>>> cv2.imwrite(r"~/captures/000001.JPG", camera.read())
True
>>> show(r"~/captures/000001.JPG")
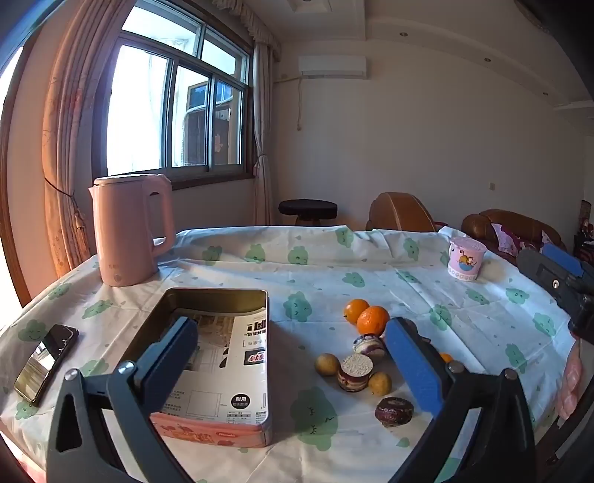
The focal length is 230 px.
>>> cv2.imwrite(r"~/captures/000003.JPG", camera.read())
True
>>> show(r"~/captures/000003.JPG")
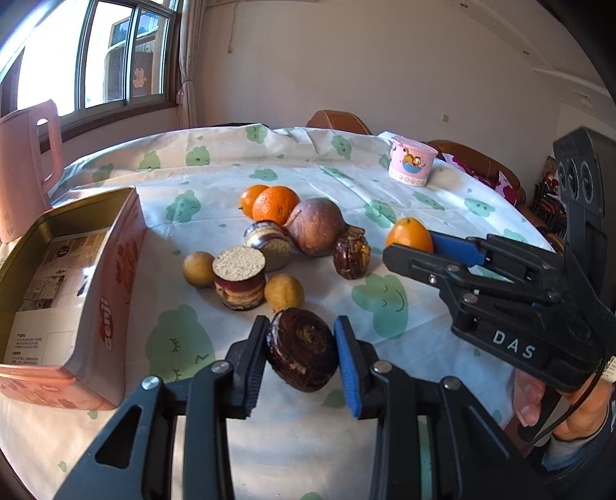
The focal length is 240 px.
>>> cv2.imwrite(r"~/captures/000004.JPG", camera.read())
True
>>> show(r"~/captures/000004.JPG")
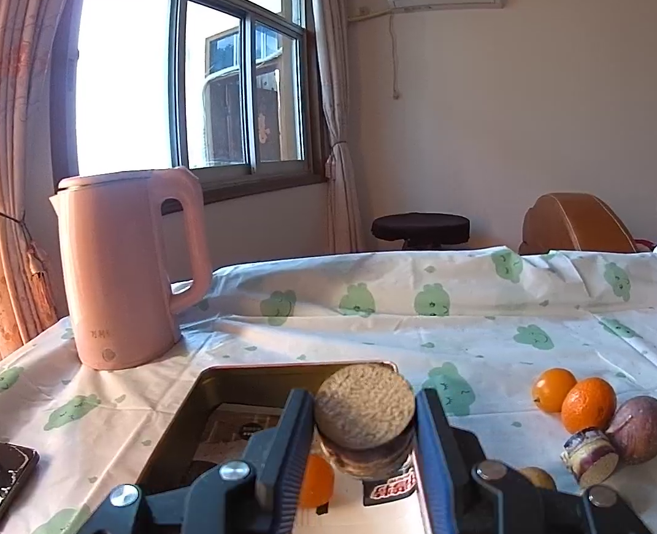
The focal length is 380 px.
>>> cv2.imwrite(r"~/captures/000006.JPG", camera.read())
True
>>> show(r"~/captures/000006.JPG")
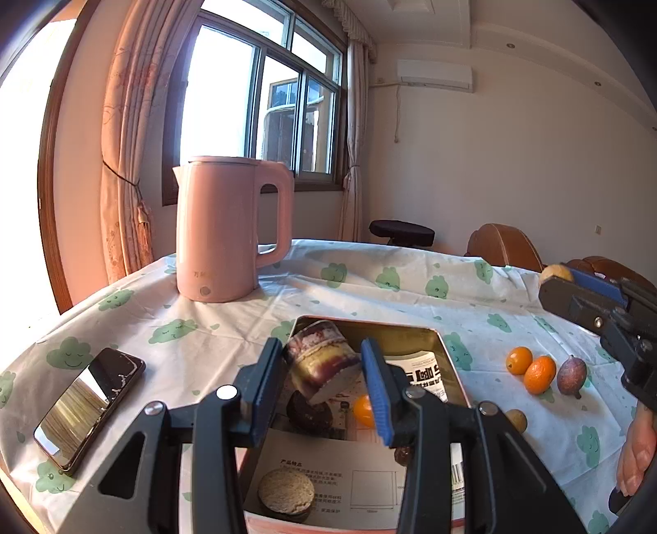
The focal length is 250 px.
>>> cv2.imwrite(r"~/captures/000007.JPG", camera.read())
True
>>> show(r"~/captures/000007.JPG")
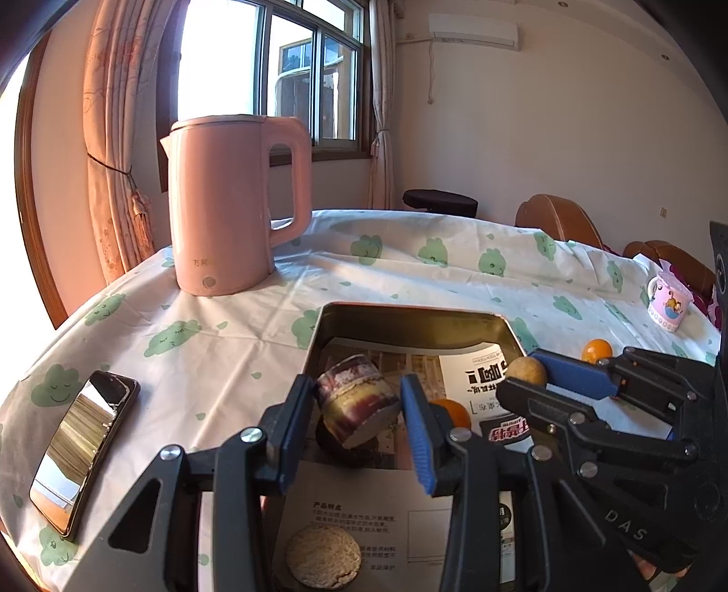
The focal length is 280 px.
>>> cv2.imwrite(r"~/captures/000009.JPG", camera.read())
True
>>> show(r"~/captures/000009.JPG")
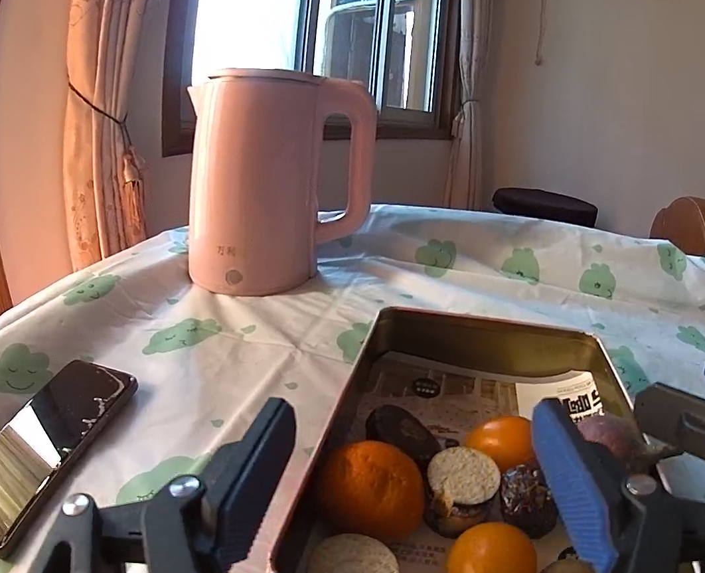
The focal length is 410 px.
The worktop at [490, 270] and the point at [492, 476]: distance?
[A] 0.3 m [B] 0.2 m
A
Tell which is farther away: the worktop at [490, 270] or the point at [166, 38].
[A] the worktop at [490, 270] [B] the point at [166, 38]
B
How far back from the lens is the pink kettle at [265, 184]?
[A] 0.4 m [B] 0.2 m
A
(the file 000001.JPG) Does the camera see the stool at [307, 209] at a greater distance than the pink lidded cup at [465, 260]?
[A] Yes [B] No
A
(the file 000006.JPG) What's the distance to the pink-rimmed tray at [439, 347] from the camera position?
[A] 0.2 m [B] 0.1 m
A
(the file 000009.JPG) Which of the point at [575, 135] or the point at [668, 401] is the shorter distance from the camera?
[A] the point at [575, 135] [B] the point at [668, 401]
B
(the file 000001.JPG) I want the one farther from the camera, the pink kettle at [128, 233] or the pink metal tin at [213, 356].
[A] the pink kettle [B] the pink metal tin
A
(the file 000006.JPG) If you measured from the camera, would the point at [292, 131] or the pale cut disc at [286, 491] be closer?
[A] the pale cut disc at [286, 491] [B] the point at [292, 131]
A
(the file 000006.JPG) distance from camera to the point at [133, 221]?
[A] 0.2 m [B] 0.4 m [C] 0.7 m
C
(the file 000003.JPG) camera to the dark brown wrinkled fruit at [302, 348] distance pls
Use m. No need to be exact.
0.1 m
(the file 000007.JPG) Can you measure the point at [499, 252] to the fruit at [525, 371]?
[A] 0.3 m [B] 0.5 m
A
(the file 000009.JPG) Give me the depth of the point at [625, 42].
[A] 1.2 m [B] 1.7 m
B
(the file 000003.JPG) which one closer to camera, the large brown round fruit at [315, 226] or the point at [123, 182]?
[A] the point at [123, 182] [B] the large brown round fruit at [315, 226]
B
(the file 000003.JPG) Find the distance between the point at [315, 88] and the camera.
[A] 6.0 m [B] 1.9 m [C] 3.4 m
B
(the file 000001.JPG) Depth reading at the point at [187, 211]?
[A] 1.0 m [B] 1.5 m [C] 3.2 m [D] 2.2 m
B
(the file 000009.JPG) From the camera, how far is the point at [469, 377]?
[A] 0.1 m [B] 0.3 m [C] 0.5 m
B
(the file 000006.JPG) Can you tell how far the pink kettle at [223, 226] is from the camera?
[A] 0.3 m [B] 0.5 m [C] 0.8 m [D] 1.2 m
A
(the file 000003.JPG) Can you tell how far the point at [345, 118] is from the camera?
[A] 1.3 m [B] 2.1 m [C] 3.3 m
A
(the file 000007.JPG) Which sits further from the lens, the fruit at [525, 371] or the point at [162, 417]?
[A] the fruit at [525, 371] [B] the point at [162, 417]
B
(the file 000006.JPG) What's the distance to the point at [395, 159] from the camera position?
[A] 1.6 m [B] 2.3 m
B
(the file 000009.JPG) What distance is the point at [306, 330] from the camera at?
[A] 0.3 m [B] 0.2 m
A
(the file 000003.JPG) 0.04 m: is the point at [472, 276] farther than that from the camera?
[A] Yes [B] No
A
